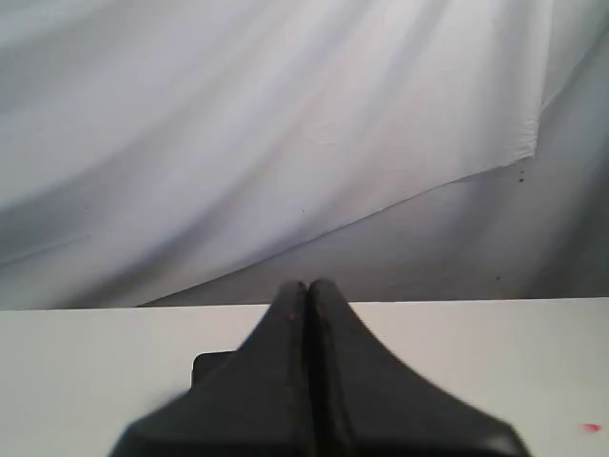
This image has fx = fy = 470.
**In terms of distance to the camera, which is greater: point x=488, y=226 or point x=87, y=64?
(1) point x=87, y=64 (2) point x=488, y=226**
(2) point x=488, y=226

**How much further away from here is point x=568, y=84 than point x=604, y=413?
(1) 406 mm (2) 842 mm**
(1) 406 mm

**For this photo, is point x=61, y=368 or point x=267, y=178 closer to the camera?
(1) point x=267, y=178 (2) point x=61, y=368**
(2) point x=61, y=368

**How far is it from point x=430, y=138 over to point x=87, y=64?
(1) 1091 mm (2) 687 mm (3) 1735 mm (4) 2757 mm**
(2) 687 mm

